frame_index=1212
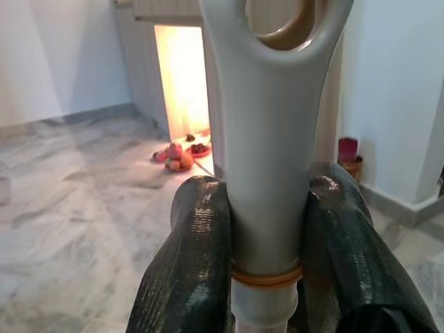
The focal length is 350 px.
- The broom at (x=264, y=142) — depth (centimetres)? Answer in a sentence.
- The z-distance from the camera to the broom at (x=264, y=142) is 7.3 cm.
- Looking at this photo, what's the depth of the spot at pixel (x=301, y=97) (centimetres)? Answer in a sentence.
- Seen from the camera, the spot at pixel (x=301, y=97) lies at a depth of 6.9 cm.
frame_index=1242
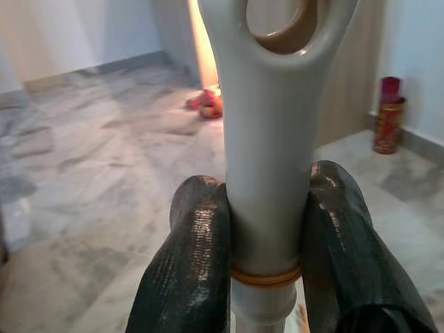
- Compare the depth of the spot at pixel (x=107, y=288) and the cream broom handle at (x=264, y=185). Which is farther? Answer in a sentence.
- Of the two, the spot at pixel (x=107, y=288) and the cream broom handle at (x=264, y=185), the farther is the spot at pixel (x=107, y=288).
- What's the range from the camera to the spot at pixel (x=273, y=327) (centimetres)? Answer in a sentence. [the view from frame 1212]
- Measured from the camera, the spot at pixel (x=273, y=327) is 10.9 cm away.
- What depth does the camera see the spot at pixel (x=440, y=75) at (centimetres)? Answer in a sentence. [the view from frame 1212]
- Measured from the camera, the spot at pixel (x=440, y=75) is 109.8 cm away.
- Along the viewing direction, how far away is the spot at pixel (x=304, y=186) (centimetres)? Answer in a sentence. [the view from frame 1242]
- The depth of the spot at pixel (x=304, y=186) is 8.0 cm.
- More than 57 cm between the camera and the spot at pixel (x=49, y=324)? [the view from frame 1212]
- Yes
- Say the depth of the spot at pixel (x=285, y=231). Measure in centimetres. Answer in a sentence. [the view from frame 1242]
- Seen from the camera, the spot at pixel (x=285, y=231) lies at a depth of 8.3 cm.
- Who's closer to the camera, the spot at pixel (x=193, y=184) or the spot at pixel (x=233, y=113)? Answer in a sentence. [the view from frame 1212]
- Looking at the spot at pixel (x=193, y=184) and the spot at pixel (x=233, y=113), what sits nearer the lens is the spot at pixel (x=233, y=113).
